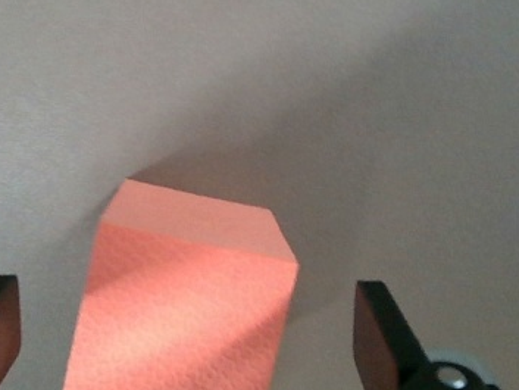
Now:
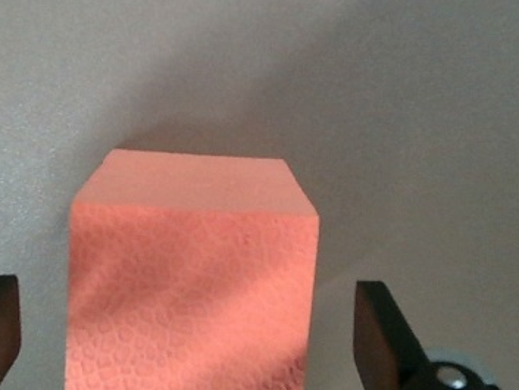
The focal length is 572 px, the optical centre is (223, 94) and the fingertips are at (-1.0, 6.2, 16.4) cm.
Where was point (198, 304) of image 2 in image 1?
[189, 321]
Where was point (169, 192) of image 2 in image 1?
[176, 224]
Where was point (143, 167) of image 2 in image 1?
[153, 199]
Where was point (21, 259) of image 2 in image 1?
[28, 262]
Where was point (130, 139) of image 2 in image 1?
[142, 170]
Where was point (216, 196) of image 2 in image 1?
[215, 233]
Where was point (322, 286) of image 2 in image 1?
[293, 322]
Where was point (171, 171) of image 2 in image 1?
[176, 205]
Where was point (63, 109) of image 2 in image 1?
[90, 136]
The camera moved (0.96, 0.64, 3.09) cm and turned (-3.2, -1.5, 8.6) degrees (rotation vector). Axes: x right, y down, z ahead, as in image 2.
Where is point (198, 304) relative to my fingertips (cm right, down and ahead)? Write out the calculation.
Match in image 1: (189, 321)
Lens distortion: small
Corrected for the turn = (189, 321) rotated by (3.2, 1.5, -8.6) degrees = (236, 286)
Parallax in x = 236 − 198 = 38 px
Pixels from centre = 236 − 223 = 13 px
Depth = (focal length × move right − pixels from centre × move ahead) / parallax = (572 × 0.96 − 13 × 3.09) / 38 = (549.12 − 40.17) / 38 = 508.95 / 38 = 13.4 cm
Right of the camera = (x − centre x) × depth / focal length = (198 − 223) × 13.4 / 572 = -0.6 cm
Down from the camera = (y − centre y) × depth / focal length = (304 − 94) × 13.4 / 572 = 4.9 cm
From the fingertips = (right, down, depth) − fingertips = (-0.6, 4.9, 13.4) − (-1.0, 6.2, 16.4) = (0.4, -1.3, -3.0) cm
Between the fingers? maybe
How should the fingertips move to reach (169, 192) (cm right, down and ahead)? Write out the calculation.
Match in image 1: (176, 224)
Lens distortion: small
Corrected for the turn = (176, 224) rotated by (3.2, 1.5, -8.6) degrees = (209, 195)
Parallax in x = 209 − 169 = 40 px
Pixels from centre = 209 − 223 = -14 px
Depth = (focal length × move right − pixels from centre × move ahead) / parallax = (572 × 0.96 − (-14) × 3.09) / 40 = (549.12 − (-43.26)) / 40 = 592.38 / 40 = 14.8 cm
Right of the camera = (x − centre x) × depth / focal length = (169 − 223) × 14.8 / 572 = -1.4 cm
Down from the camera = (y − centre y) × depth / focal length = (192 − 94) × 14.8 / 572 = 2.5 cm
From the fingertips = (right, down, depth) − fingertips = (-1.4, 2.5, 14.8) − (-1.0, 6.2, 16.4) = (-0.4, -3.7, -1.6) cm
Between the fingers? no
